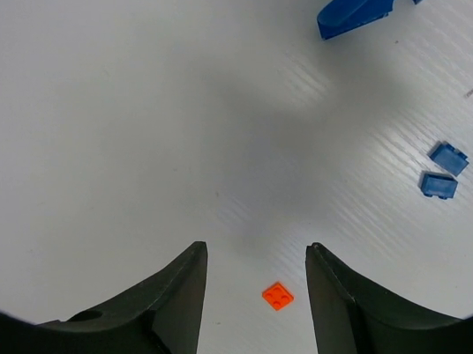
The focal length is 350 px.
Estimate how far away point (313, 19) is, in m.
0.18
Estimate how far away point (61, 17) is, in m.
0.20
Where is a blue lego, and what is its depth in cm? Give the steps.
Position in the image: (453, 159)
Edge pixels: (435, 147), (463, 168)
Span in the image = sqrt((463 - 435)^2 + (168 - 147)^2) = 35 px
True span: about 1.8 cm
Distance = focal length * true span / span in the image = 350 * 1.8 / 35 = 18.0 cm
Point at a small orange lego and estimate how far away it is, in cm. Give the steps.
Position in the image: (276, 295)
Edge pixels: (269, 287), (286, 305)
Span in the image = sqrt((286 - 269)^2 + (305 - 287)^2) = 25 px
True span: about 1.8 cm
Distance = focal length * true span / span in the image = 350 * 1.8 / 25 = 25.2 cm
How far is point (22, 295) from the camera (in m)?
0.29
